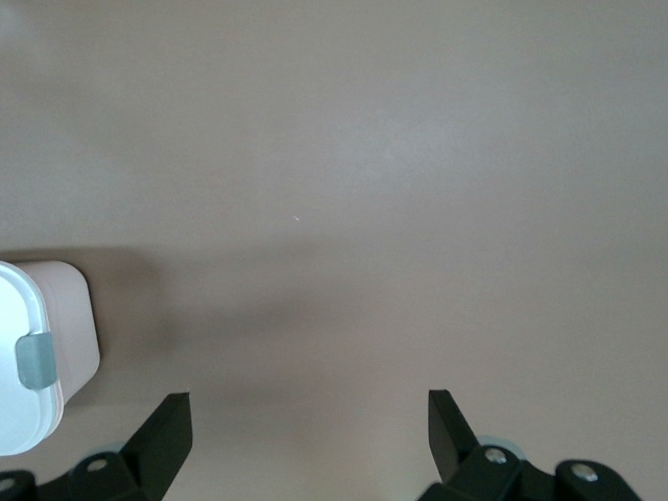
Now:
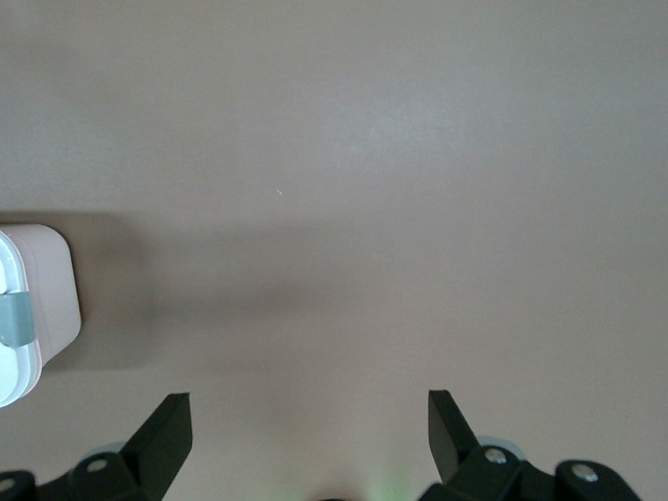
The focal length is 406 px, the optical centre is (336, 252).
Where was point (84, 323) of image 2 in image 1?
[102, 359]
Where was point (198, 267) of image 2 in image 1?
[217, 297]
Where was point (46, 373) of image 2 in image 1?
[68, 412]
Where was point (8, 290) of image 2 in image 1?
[31, 332]
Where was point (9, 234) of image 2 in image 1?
[29, 272]
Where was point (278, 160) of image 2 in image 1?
[293, 187]
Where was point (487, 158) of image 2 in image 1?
[504, 175]
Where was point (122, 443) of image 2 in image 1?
on the gripper
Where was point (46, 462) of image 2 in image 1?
out of view
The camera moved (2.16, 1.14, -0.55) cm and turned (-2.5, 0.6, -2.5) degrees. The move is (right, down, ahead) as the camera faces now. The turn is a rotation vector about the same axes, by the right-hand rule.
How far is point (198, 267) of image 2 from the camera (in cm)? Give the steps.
Match in image 1: (217, 297)
Lens distortion: small
Corrected for the turn = (217, 297) rotated by (2.5, -0.6, 2.5) degrees = (211, 274)
Disparity in x = 211 - 198 = 13 px
Pixels from centre = 211 - 336 = -125 px
Depth = (focal length * move right - pixels from centre * move ahead) / disparity = (406 * 2.16 - (-125) * (-0.55)) / 13 = (876.96 - 68.75) / 13 = 808.21 / 13 = 62.2 cm
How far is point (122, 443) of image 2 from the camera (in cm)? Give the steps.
Match in image 1: it moves with the camera, so can't triangulate
Depth ≈ 68.6 cm
